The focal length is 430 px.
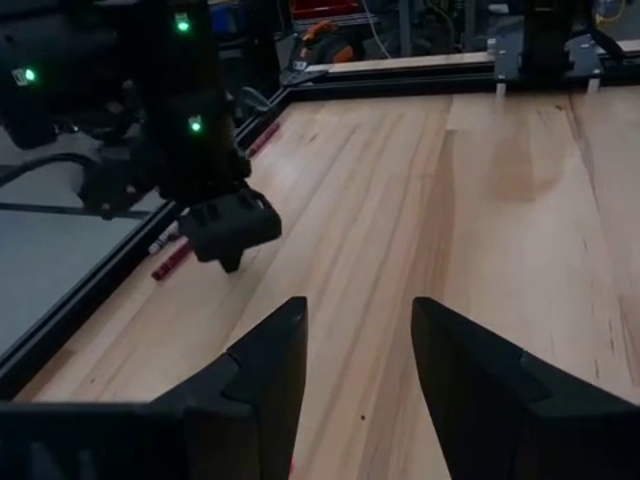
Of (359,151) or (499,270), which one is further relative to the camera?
(359,151)

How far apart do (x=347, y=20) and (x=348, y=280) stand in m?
3.288

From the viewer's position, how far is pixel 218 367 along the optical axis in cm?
6.9

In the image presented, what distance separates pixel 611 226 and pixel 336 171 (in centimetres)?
26.5

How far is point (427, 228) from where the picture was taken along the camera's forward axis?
36.9 centimetres

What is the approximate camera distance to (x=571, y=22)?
51.2cm

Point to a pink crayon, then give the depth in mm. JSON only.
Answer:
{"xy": [176, 260], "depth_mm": 396}

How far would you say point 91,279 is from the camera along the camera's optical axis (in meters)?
0.374

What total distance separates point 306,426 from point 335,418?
0.68 inches

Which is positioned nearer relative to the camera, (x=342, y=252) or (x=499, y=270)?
(x=499, y=270)

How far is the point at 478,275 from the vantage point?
314mm

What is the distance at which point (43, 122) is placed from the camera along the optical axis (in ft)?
0.761

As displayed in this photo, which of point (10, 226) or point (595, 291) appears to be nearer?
point (595, 291)

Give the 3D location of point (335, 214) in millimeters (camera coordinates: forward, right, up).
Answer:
(414, 15, 25)

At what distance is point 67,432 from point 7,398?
1.109 ft

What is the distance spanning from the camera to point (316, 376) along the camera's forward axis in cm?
27.0

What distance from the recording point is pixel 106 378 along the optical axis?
0.299 m

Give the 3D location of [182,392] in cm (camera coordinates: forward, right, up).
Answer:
(6.2, -2.0, -2.2)
